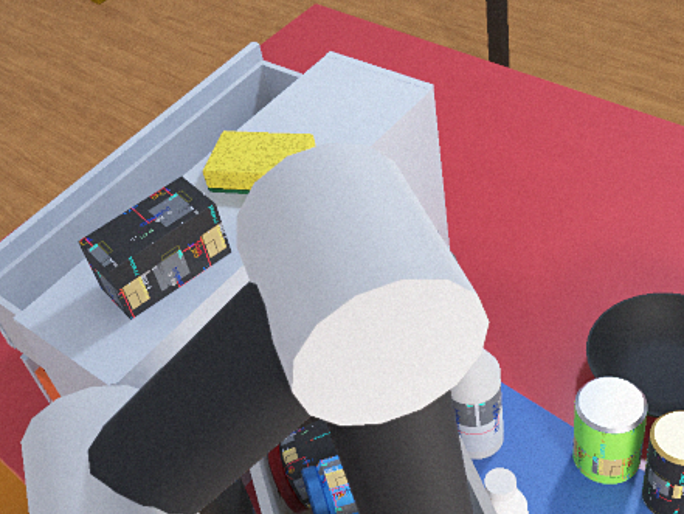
### farther from camera: pixel (10, 225) or the box located at (155, 246)?
It's pixel (10, 225).

### Which one's nearer, pixel (466, 381) or pixel (666, 343)?
Pixel (466, 381), I think.

### Tell me the distance from the viewpoint to the can located at (608, 429). No need to be exact.
Looks like 1.02 m.

